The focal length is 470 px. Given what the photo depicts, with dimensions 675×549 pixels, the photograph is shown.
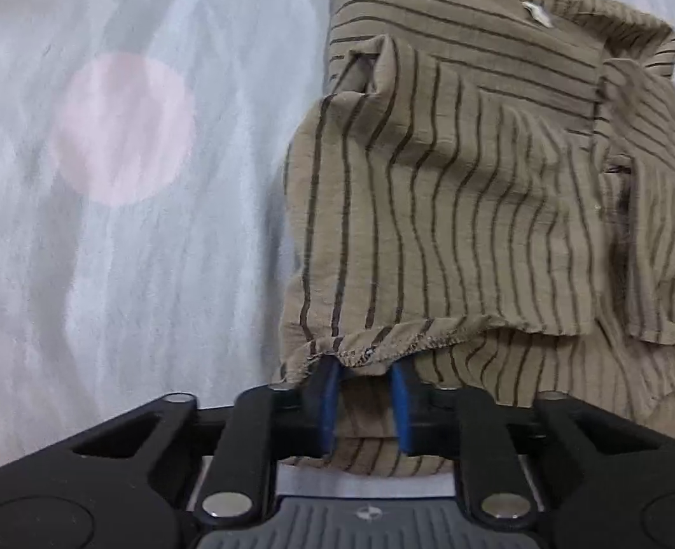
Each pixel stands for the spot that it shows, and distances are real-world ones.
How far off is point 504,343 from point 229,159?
146 millimetres

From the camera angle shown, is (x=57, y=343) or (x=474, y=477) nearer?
(x=474, y=477)

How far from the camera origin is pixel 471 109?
20.8cm

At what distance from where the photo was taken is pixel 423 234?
0.191m

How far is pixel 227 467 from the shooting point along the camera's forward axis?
0.237 ft

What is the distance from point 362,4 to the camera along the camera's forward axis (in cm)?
21.4

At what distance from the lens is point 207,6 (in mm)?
200

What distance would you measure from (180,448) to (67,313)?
109 millimetres

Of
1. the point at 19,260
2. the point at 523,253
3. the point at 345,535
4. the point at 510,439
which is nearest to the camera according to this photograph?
the point at 345,535

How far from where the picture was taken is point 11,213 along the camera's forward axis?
0.157 metres

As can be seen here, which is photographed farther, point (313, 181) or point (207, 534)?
point (313, 181)

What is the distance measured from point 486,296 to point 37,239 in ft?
0.614

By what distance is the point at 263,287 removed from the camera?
19.1 centimetres

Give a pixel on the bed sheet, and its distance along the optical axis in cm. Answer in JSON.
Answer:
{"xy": [111, 211], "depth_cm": 17.3}

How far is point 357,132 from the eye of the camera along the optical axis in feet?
0.615

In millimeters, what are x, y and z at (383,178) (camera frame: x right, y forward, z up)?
(19, 191, 39)

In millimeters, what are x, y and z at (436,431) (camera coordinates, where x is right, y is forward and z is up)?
(21, 97, -34)
